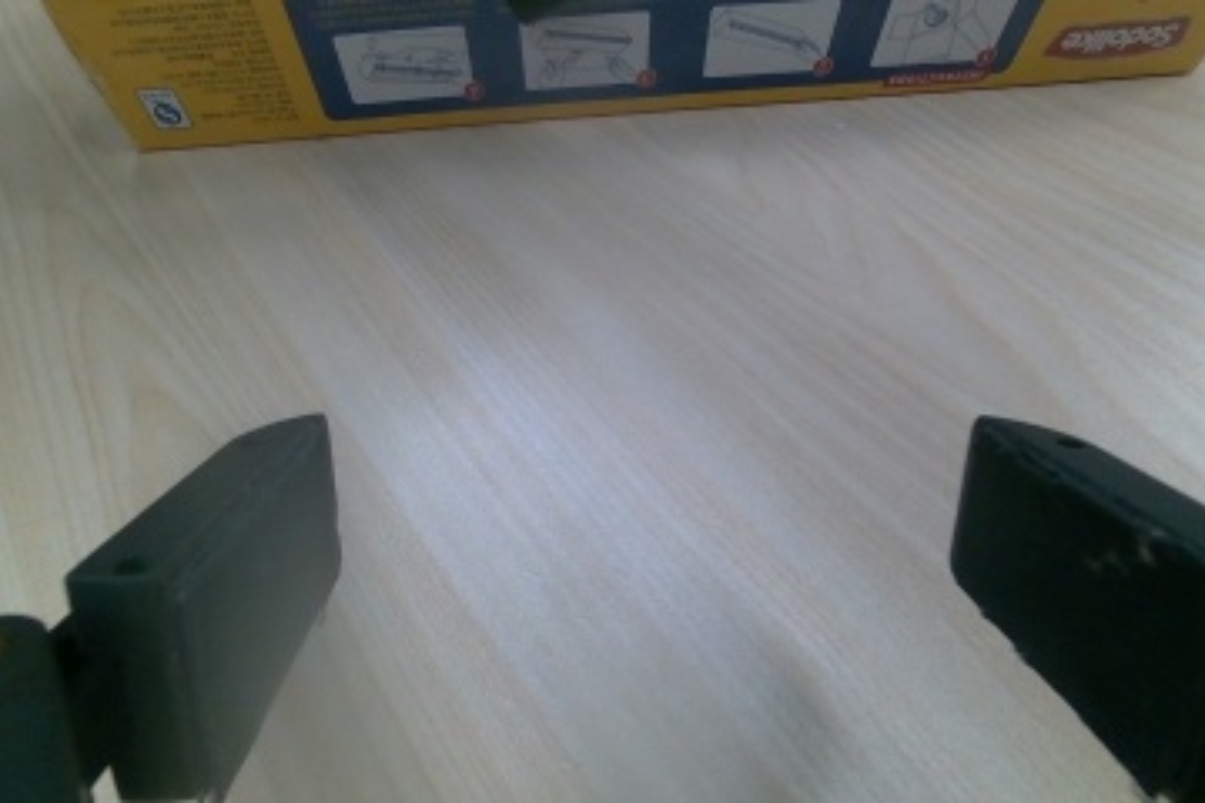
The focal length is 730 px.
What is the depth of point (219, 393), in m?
0.17
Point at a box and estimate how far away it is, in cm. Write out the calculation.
Location: (624, 68)
Opposite edges: (92, 75), (1153, 75)
Size in the image = 1153 - 92 = 1061 px
Physical size ~ 31.7 cm
Depth = focal length * physical size / size in the image = 730 * 31.7 / 1061 = 21.8 cm
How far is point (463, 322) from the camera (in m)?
0.18
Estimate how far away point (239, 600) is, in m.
0.07
